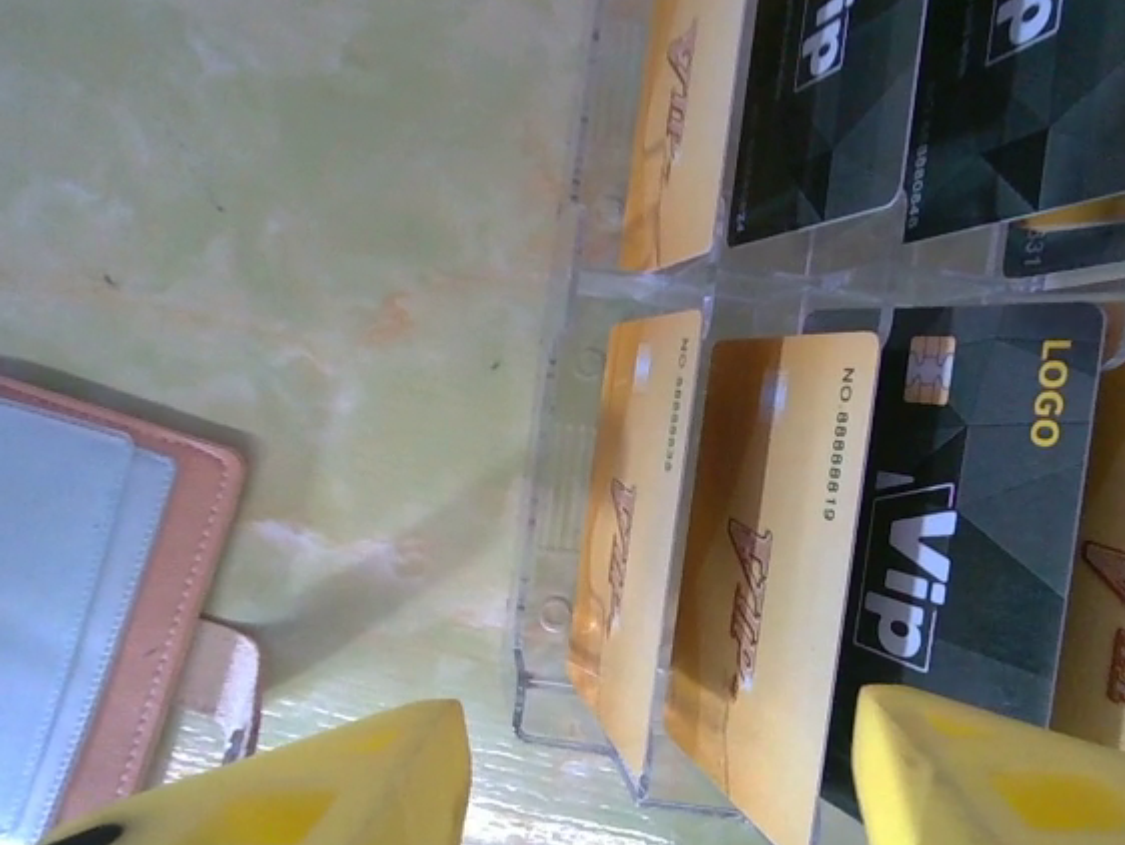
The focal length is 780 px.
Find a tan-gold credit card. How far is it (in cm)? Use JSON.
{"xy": [789, 401], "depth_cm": 13.9}
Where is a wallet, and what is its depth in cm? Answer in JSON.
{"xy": [117, 503], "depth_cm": 18.1}
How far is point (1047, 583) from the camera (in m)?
0.107
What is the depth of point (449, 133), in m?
0.187
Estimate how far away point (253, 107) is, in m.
0.182
